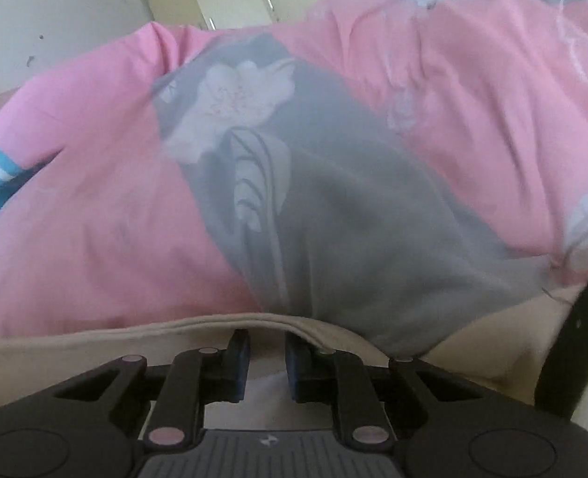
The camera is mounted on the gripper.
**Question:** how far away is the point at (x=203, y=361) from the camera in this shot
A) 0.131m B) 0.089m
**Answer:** B) 0.089m

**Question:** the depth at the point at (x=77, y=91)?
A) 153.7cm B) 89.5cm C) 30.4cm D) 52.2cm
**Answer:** C) 30.4cm

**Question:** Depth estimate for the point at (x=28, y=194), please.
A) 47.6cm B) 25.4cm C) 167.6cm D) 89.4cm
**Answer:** B) 25.4cm

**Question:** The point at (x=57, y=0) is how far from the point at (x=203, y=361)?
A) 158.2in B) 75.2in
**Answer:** B) 75.2in

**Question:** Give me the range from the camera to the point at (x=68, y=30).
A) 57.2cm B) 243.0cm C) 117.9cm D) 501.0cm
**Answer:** C) 117.9cm

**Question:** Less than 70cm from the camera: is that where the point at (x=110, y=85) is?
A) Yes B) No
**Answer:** A) Yes

